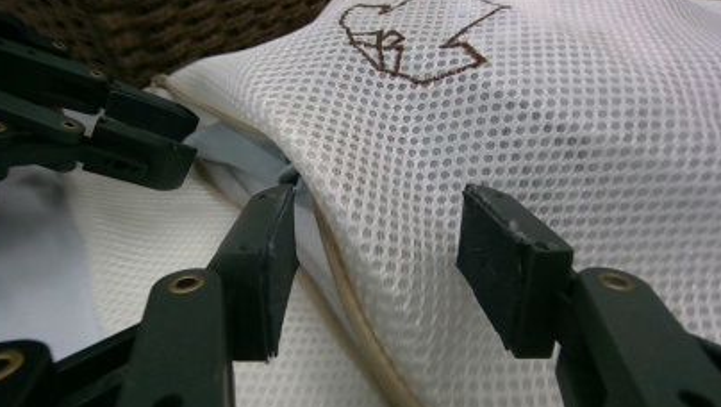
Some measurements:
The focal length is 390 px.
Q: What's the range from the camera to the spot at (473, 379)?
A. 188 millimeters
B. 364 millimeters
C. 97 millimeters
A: C
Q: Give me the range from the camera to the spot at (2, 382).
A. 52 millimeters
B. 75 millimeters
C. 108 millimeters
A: A
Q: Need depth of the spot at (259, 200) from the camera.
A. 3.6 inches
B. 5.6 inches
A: A
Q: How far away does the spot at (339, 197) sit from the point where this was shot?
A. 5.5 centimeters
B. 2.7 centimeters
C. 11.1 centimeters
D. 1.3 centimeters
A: C
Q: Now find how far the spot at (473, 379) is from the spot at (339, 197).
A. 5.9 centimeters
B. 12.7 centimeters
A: A
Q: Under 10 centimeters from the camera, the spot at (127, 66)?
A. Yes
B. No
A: B
